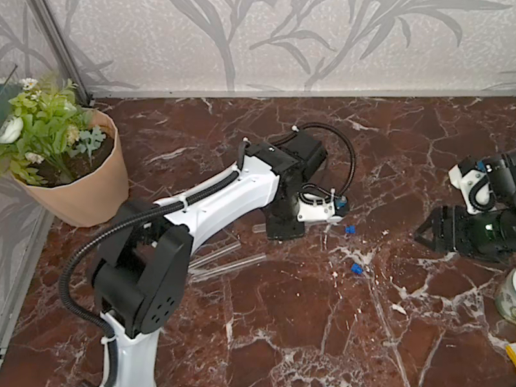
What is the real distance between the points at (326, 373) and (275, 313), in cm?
13.5
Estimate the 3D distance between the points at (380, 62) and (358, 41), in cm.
9.1
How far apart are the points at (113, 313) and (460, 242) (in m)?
0.443
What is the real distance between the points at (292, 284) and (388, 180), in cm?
32.8
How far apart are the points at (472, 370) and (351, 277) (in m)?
0.256
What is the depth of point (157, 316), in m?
0.516
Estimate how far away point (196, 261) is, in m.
0.934
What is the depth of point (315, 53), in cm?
117.8
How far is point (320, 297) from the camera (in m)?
0.895
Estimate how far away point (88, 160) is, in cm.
95.0
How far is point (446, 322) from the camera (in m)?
0.863
